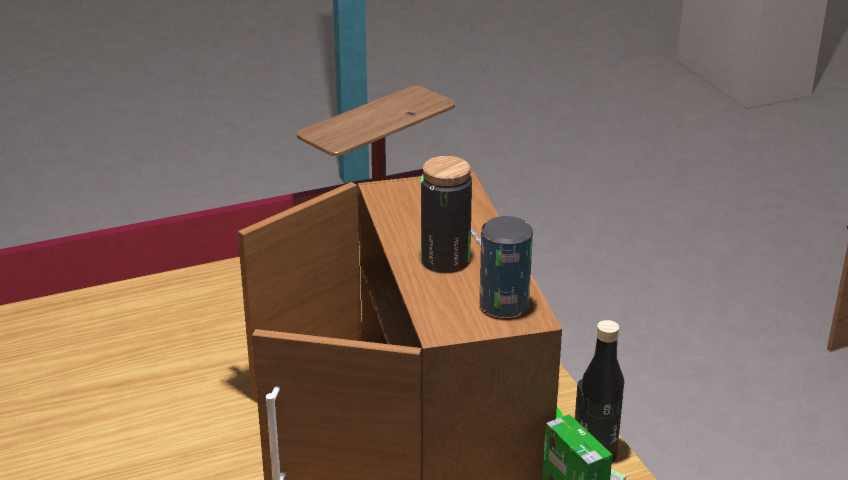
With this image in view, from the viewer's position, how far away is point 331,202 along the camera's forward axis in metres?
1.98

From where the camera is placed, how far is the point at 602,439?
1881 mm

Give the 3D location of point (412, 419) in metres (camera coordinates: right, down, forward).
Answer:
(-0.015, 0.234, 1.680)

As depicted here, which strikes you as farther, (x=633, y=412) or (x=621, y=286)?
(x=621, y=286)

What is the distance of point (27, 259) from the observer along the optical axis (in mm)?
2248

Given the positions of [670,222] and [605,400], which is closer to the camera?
[605,400]

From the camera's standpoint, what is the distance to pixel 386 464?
5.672 feet

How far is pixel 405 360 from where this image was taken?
163.3cm

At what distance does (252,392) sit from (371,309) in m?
0.24

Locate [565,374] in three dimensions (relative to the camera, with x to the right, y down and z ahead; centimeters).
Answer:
(23.0, 21.9, 210.0)

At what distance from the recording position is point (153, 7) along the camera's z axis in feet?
18.17

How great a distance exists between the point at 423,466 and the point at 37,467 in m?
0.60

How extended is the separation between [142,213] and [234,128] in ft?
2.08

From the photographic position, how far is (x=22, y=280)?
2.26 m

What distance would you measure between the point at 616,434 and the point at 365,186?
53.5 centimetres

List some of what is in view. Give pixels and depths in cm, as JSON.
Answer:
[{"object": "bottle", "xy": [603, 390], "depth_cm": 183.6}]

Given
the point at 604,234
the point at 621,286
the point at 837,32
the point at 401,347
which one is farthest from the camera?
the point at 837,32

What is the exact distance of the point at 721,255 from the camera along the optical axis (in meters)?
3.81
